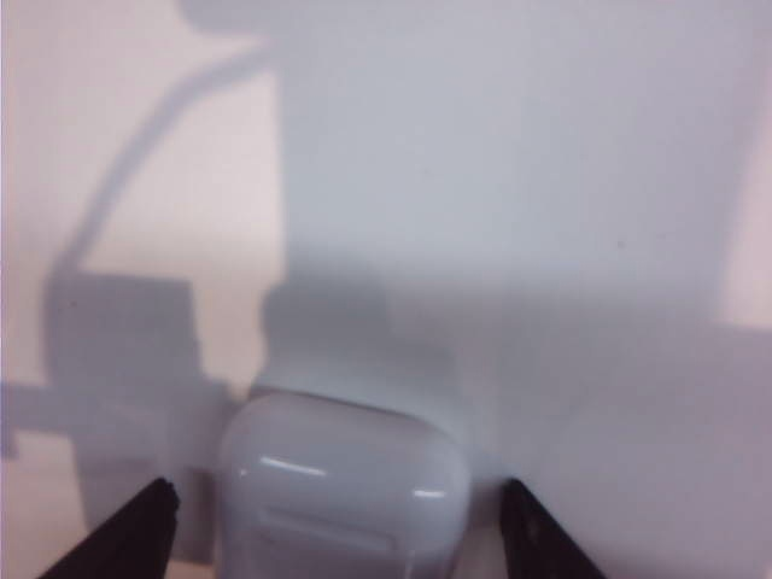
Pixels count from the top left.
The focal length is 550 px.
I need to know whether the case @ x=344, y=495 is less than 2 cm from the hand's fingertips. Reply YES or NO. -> YES
